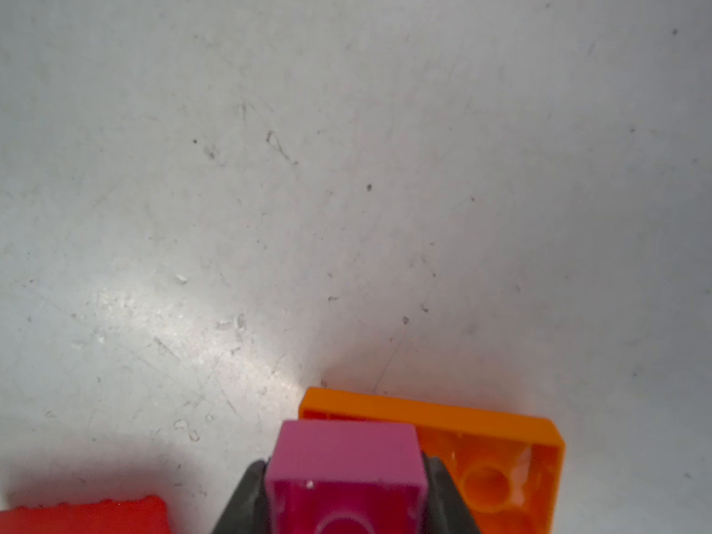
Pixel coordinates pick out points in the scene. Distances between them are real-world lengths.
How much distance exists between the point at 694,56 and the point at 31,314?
0.608 feet

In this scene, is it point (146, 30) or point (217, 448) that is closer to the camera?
point (146, 30)

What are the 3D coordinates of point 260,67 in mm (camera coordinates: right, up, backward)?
(-24, 47, -100)

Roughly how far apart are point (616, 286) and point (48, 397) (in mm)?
167

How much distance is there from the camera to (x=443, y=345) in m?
0.113

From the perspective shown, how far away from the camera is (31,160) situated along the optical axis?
10.9 cm

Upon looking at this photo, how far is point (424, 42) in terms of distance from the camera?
0.097 meters

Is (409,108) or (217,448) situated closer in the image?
(409,108)

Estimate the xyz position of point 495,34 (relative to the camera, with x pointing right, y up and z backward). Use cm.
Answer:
(3.3, 5.1, -9.5)

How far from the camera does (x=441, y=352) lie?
0.114m

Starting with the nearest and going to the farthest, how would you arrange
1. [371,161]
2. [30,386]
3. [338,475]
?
[338,475] < [371,161] < [30,386]

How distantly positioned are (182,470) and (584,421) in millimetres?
119

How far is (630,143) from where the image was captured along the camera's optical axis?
99 millimetres

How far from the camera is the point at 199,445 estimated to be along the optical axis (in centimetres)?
12.6

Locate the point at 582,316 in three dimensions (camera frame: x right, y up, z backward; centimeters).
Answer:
(5.9, -1.2, -10.9)

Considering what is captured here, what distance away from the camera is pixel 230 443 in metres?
0.125

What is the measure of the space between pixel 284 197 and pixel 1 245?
0.085m

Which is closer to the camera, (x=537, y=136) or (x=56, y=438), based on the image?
(x=537, y=136)

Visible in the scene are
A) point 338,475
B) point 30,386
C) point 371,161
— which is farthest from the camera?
point 30,386

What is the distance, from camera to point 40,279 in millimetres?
117

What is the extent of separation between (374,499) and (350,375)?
0.037 metres

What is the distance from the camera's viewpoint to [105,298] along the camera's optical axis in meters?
0.117

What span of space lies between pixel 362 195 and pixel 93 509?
12.3cm
